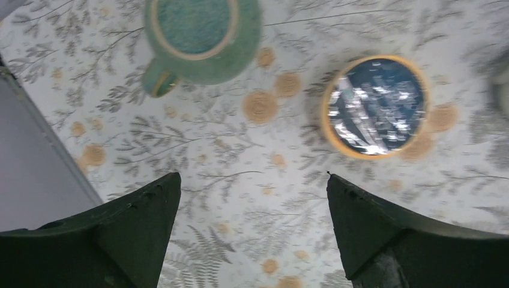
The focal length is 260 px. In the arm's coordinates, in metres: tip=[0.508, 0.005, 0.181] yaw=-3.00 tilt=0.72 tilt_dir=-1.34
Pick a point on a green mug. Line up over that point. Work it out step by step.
Green mug: pixel (204, 36)
Spot straight below the gripper: (264, 141)
Error right in the picture ≈ -0.046 m
Error up in the picture ≈ 0.098 m
Picture right, in the arm's axes = (cos(yaw), sin(yaw)) = (cos(-3.00), sin(-3.00)) = (-0.990, -0.141)
Picture up, in the arm's axes = (-sin(yaw), cos(yaw)) = (0.141, -0.990)
Move = error right × picture right + error up × picture up = -0.046 × (-0.990, -0.141) + 0.098 × (0.141, -0.990) = (0.059, -0.091) m
Goal = tip + move = (0.508, 0.005) + (0.059, -0.091) = (0.567, -0.086) m
Distance to move = √(0.059² + (-0.091)²) = 0.108 m
Lined up already (within 0.02 m)? 0.108 ≥ 0.02, so no
